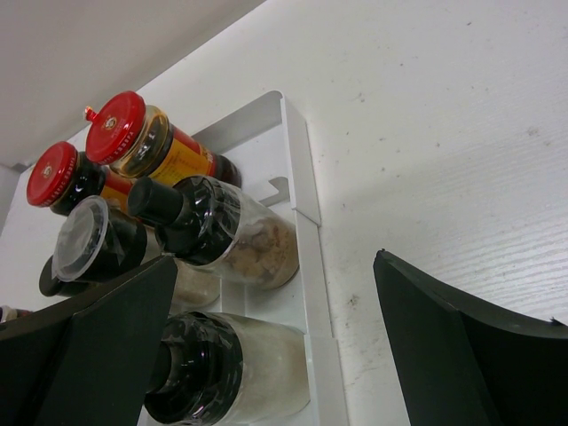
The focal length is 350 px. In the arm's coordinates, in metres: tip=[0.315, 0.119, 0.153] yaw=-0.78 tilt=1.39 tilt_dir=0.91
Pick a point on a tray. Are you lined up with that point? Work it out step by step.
Tray: at (297, 169)
Going straight down, the gripper lands at: (381, 314)
Error right in the picture ≈ -0.042 m
Error up in the picture ≈ 0.119 m
Picture right, in the arm's axes = (cos(yaw), sin(yaw)) = (cos(-0.78), sin(-0.78)) = (0.711, -0.703)
Picture up, in the arm's axes = (-sin(yaw), cos(yaw)) = (0.703, 0.711)
Move = error right · picture right + error up · picture up = -0.042 · (0.711, -0.703) + 0.119 · (0.703, 0.711) = (0.054, 0.114) m
Target = tip + move = (0.315, 0.119) + (0.054, 0.114) = (0.369, 0.233) m
Distance to move = √(0.054² + 0.114²) = 0.126 m
Lined up (within 0.02 m)? 0.126 ≥ 0.02, so no
